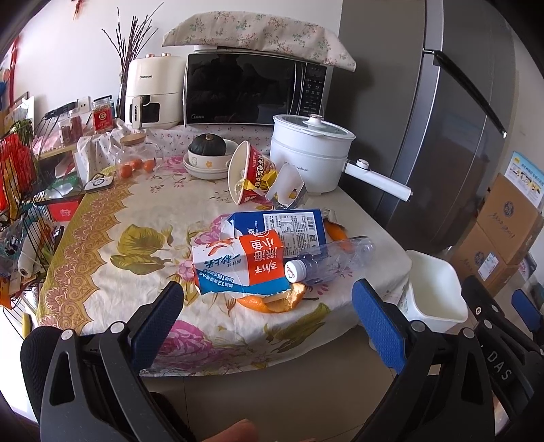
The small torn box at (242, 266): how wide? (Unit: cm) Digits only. 8.4
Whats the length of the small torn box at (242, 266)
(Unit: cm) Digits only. 13.0
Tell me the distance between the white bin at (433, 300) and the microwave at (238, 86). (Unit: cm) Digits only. 94.3
